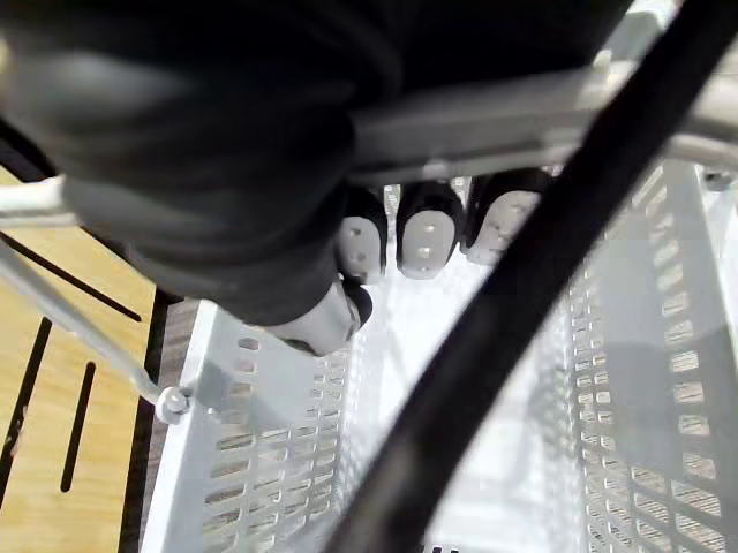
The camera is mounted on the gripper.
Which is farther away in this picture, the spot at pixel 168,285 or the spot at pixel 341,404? spot at pixel 341,404
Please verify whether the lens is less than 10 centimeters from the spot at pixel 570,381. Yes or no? no
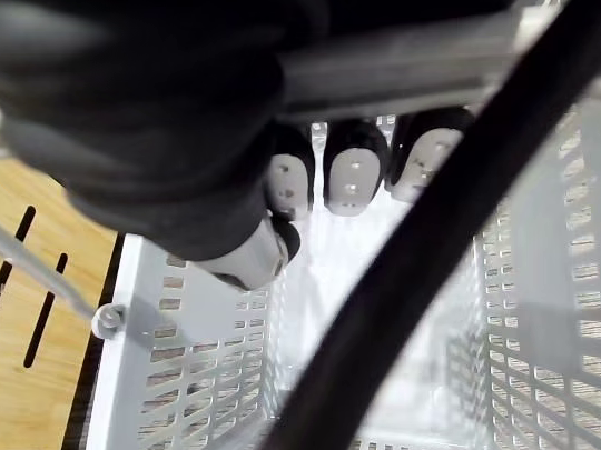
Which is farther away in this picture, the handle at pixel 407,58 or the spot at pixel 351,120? spot at pixel 351,120
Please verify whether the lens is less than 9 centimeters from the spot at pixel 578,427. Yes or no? no
